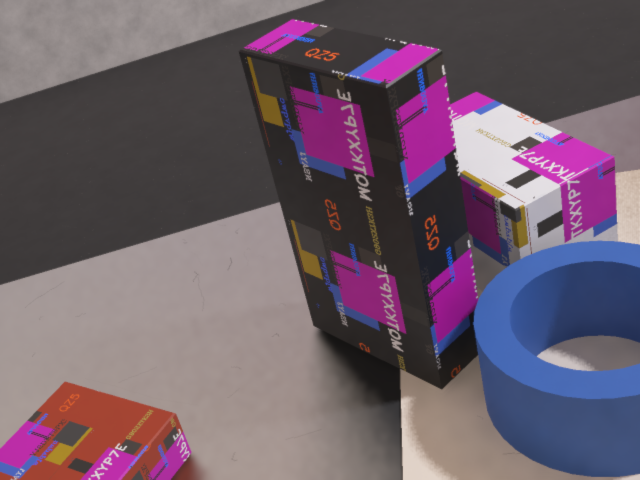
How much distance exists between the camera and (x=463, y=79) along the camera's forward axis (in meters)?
2.485

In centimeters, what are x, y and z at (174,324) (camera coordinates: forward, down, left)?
(58.4, 5.0, 8.6)

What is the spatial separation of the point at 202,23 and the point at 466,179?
264.3cm

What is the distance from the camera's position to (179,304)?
1.967 ft

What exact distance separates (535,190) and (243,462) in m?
0.197

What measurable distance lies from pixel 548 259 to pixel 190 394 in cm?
20.2

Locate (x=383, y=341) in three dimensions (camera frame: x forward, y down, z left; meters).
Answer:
(0.507, 0.052, -0.033)

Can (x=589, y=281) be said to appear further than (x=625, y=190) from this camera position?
No

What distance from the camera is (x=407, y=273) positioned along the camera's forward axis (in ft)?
1.502

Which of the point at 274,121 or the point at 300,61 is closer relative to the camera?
the point at 300,61

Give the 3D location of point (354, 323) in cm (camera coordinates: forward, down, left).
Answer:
(51.9, 4.4, -1.8)

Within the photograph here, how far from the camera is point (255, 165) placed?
2345 mm

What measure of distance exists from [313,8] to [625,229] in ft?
8.592

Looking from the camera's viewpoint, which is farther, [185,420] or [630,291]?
[185,420]

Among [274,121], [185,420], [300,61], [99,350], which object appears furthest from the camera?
[99,350]

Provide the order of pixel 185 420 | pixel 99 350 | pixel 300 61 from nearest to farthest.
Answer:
pixel 300 61 < pixel 185 420 < pixel 99 350

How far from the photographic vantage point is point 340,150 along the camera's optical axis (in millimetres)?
443

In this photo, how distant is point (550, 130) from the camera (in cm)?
53.1

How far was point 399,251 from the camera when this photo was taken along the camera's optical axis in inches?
17.83

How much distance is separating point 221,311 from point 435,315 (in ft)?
0.533

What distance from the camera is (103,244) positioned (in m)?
2.195

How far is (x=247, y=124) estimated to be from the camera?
8.289ft

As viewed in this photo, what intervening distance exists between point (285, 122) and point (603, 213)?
0.176 meters
